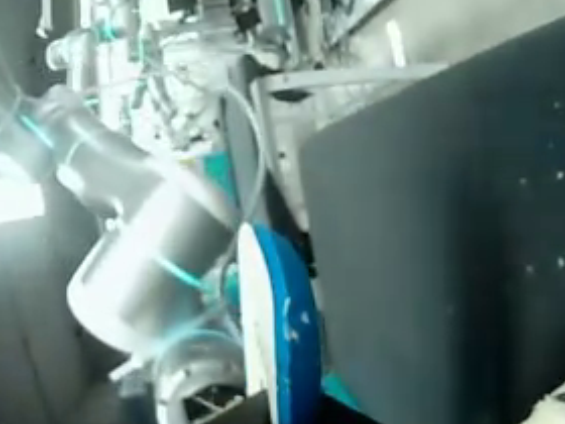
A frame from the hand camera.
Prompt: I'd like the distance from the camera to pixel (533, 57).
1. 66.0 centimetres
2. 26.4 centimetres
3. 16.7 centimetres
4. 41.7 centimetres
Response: 3.

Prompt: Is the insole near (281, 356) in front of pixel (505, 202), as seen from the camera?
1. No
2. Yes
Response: 2.

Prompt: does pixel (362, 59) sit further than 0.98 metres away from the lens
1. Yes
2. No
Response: 1.

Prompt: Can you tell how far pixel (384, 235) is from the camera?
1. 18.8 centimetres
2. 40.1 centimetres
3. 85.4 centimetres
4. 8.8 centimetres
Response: 2.

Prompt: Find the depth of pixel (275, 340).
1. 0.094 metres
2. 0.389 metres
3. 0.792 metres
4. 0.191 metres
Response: 1.

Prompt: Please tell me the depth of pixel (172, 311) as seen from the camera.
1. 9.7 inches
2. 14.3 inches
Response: 2.

